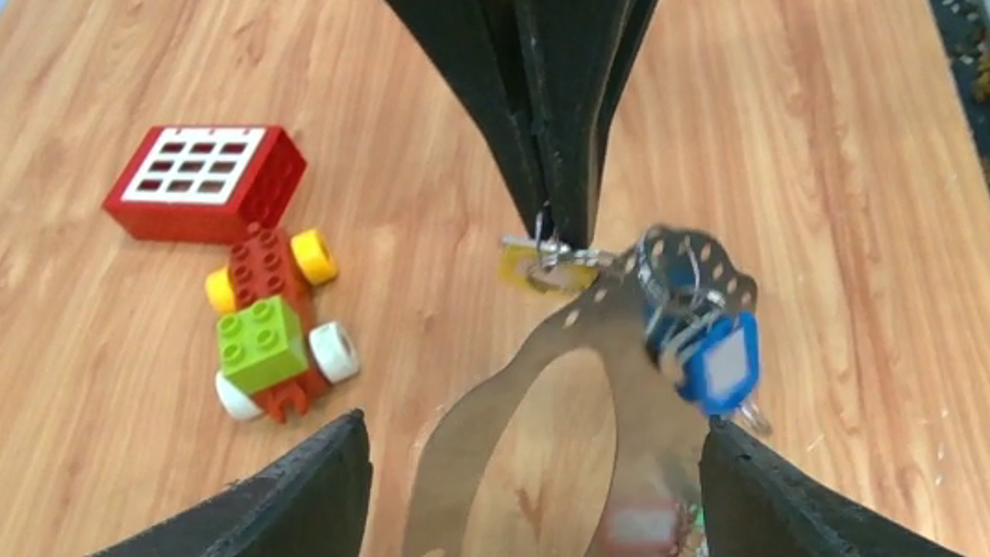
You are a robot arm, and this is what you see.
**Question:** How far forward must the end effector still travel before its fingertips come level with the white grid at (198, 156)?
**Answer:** 28.3 centimetres

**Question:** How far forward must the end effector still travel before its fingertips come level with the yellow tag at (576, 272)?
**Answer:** 5.2 centimetres

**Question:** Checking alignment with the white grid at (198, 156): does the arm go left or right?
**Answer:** Left

